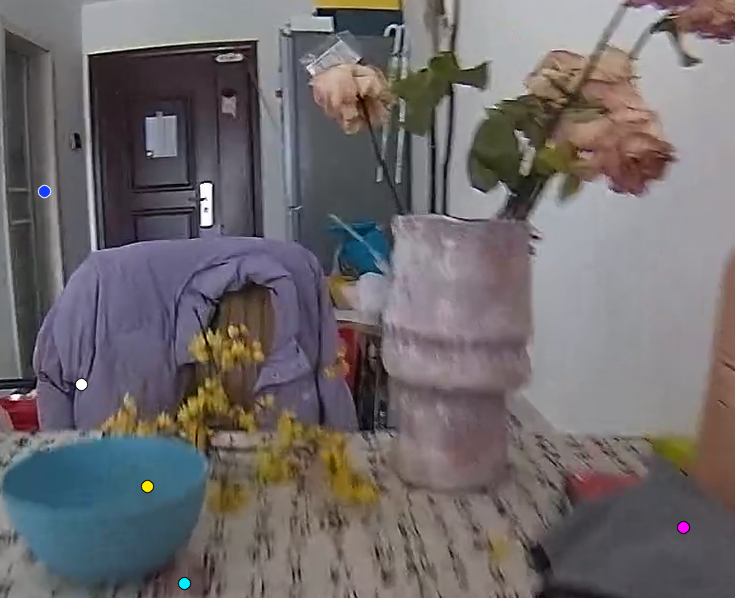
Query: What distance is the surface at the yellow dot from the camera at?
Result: 51.8 cm
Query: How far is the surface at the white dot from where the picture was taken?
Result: 127.5 cm
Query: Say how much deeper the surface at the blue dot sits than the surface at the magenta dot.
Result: 371.1 cm
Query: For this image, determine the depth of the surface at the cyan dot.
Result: 45.1 cm
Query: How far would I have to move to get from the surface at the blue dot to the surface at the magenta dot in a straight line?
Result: 440.5 cm
